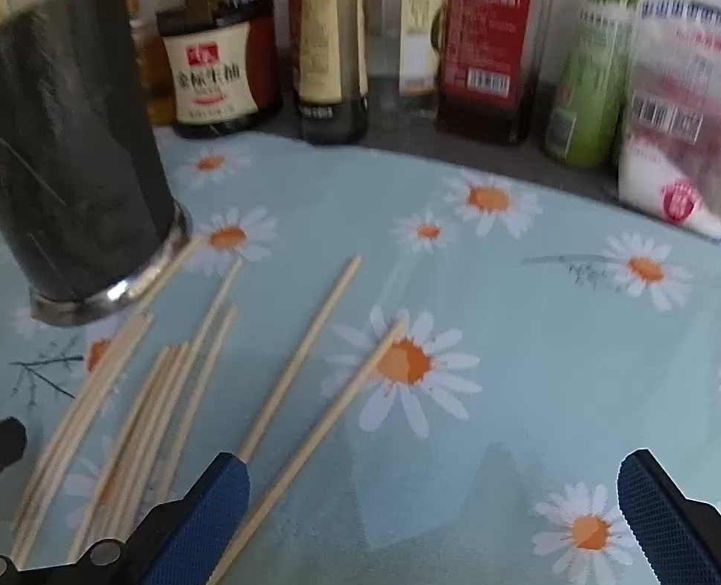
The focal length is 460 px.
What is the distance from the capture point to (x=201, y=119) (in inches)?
13.77

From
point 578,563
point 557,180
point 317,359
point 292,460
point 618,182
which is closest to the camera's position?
point 578,563

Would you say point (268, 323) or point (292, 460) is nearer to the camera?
point (292, 460)

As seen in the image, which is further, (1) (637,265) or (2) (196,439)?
(1) (637,265)

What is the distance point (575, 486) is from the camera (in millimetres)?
149

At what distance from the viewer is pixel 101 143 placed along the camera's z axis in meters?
0.185

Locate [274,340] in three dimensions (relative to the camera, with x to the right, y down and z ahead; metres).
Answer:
(-0.040, 0.022, 0.208)

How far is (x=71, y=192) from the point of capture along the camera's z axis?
0.602 ft

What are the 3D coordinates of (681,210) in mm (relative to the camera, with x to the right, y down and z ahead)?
(211, -60, 249)

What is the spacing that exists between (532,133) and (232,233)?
0.806ft

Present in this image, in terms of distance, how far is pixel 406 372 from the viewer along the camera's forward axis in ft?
0.629

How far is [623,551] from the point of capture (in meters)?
0.127

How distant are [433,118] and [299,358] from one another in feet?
0.809

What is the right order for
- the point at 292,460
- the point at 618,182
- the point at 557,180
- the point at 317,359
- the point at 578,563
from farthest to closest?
the point at 557,180, the point at 618,182, the point at 317,359, the point at 292,460, the point at 578,563

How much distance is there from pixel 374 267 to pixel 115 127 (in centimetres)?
15.3

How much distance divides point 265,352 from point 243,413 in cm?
3.2

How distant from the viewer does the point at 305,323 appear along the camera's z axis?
0.214 meters

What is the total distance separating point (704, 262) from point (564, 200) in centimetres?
10.4

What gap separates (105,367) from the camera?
7.91 inches

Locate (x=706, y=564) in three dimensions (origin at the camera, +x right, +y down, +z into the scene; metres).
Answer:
(0.059, 0.047, 0.052)

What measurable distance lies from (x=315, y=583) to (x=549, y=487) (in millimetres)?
92

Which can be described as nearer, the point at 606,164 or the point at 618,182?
the point at 618,182

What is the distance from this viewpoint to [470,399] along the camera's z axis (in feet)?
0.590
